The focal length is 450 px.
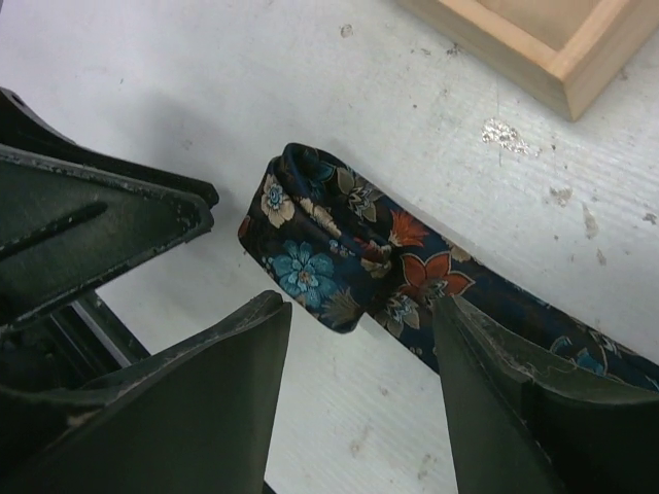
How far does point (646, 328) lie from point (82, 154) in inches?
10.83

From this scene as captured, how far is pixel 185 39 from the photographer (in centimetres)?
29.6

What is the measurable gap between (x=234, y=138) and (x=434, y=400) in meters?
0.185

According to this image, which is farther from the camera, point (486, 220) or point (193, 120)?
point (193, 120)

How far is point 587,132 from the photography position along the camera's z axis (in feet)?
0.553

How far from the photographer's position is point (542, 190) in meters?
0.178

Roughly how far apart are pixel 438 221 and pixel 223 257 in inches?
5.40

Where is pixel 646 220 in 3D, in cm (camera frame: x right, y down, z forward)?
(11.9, -1.0, 15.8)

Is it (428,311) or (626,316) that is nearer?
(626,316)

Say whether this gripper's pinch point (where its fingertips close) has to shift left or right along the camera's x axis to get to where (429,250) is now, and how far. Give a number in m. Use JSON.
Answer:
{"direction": "right", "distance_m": 0.034}

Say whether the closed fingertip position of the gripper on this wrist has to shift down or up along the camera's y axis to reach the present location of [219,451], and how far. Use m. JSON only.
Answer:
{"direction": "down", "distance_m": 0.020}

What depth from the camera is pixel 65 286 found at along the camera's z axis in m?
0.161

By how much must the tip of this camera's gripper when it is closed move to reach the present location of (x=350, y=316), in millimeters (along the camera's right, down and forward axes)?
(-1, 12, 42)

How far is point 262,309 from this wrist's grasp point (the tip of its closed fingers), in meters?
0.038

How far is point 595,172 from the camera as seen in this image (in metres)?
0.167

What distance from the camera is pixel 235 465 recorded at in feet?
0.313

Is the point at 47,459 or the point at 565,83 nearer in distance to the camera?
the point at 47,459

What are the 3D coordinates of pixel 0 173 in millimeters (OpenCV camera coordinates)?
(-105, -24, 151)

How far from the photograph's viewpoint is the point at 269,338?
12.5 centimetres

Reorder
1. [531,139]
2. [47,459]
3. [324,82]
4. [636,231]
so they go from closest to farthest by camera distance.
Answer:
[47,459]
[636,231]
[531,139]
[324,82]

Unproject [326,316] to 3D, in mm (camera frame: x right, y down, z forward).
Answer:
(-1, 30, 194)

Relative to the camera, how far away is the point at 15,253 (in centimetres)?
15.5

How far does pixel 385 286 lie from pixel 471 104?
0.091 meters

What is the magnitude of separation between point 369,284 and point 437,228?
0.045m

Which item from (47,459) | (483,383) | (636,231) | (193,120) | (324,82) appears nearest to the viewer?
(47,459)

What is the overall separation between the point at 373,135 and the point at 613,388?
17.5 cm

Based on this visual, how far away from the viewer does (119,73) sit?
0.334 m
